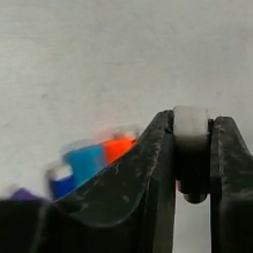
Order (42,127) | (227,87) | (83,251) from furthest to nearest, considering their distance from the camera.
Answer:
1. (227,87)
2. (42,127)
3. (83,251)

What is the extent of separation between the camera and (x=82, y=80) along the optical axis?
13.51 inches

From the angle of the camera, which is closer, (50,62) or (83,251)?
(83,251)

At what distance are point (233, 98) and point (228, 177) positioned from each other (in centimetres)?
36.0

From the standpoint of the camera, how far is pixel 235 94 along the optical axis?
44.0cm

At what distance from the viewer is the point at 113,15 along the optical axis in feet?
1.174

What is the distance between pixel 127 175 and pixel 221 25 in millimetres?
361

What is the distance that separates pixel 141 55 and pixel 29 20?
0.095 meters

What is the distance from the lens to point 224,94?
0.431 metres

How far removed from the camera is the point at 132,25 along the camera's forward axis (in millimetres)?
368

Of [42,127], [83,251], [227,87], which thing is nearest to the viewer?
[83,251]

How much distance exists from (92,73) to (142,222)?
11.23 inches

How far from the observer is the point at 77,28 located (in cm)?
34.1

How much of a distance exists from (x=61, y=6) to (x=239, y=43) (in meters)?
0.194

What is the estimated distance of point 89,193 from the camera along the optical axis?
3.46 inches

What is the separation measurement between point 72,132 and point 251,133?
201mm

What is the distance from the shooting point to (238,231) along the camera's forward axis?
0.033m

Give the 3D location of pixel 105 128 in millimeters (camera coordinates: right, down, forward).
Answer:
(-15, 1, 355)

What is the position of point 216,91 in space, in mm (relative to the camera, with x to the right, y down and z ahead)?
(85, -32, 424)

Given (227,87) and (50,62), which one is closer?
(50,62)

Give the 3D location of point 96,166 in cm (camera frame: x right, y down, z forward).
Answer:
(-2.0, 2.8, 33.5)

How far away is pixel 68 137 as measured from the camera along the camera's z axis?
338 millimetres
